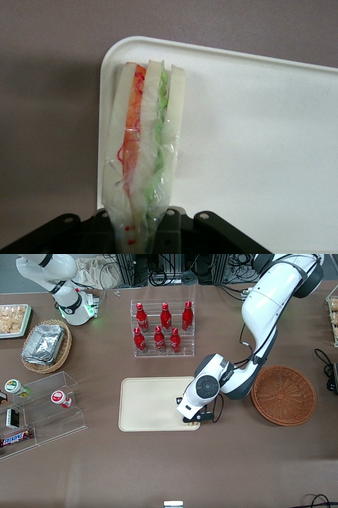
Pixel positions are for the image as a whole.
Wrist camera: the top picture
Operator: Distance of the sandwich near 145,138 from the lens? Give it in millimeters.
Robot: 125 millimeters from the camera.
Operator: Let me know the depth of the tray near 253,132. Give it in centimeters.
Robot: I'd say 22.2 centimeters.
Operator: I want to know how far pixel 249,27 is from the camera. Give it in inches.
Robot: It's roughly 7.4 inches from the lens.
